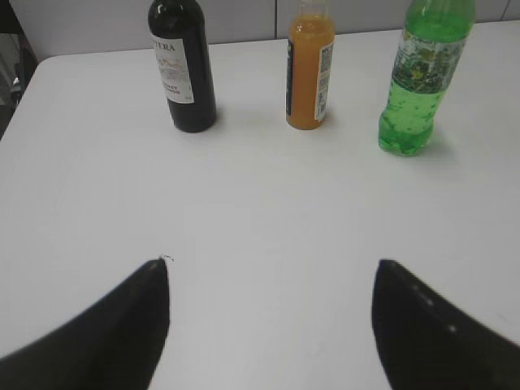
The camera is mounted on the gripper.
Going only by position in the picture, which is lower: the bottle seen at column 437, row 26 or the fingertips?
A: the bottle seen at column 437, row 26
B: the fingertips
B
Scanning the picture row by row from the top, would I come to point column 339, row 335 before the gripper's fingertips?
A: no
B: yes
A
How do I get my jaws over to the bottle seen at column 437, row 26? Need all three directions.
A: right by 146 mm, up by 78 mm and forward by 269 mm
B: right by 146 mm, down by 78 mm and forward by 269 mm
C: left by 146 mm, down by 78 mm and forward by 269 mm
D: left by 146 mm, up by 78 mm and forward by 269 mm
A
